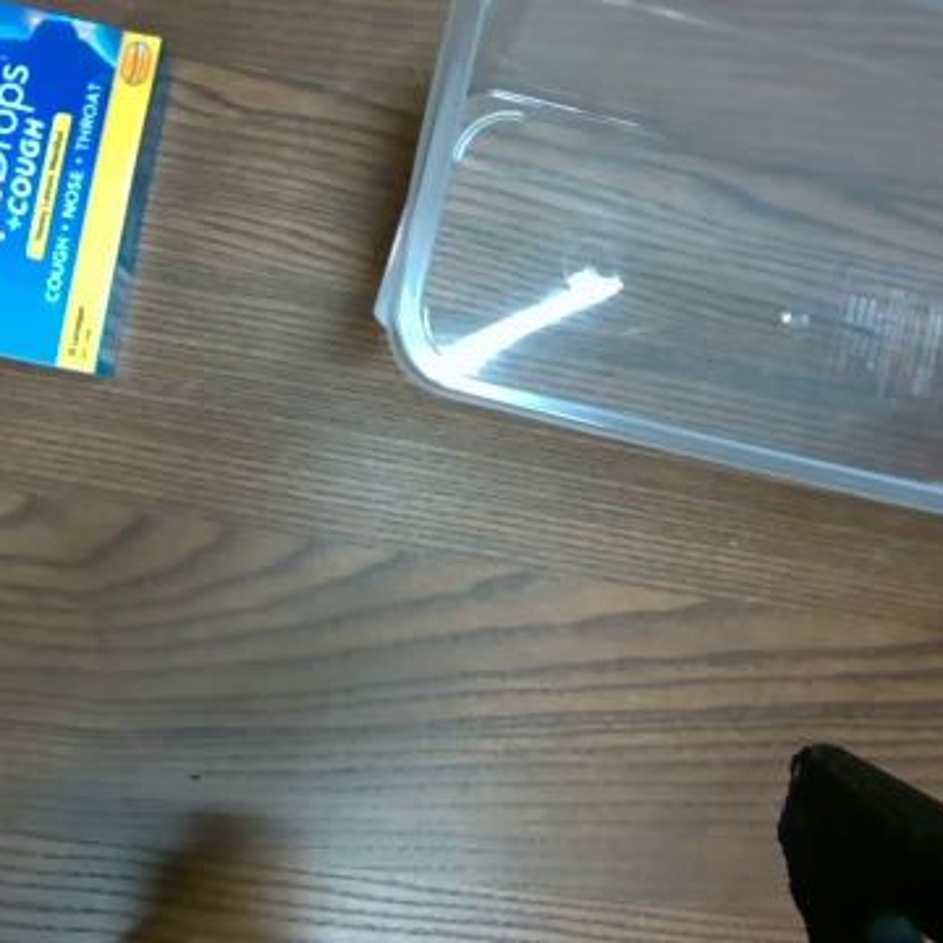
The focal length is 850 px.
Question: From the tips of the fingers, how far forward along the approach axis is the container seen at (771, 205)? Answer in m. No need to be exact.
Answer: Roughly 0.27 m.

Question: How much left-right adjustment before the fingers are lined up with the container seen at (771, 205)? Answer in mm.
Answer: Probably 152 mm right.

